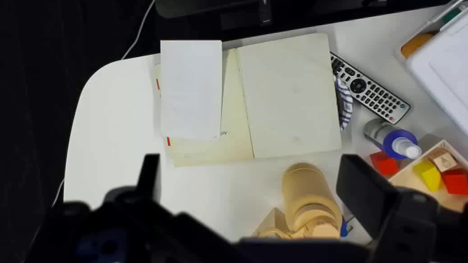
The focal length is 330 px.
> If you numbered the open book and the spray bottle at (391, 137) from left to right, which would get number 1: the spray bottle at (391, 137) or the open book?
[a] the spray bottle
[b] the open book
[b]
> Suppose something hits the open book on the side next to the spray bottle at (391, 137). Does the open book move left or right in the image?
[a] right
[b] left
[b]
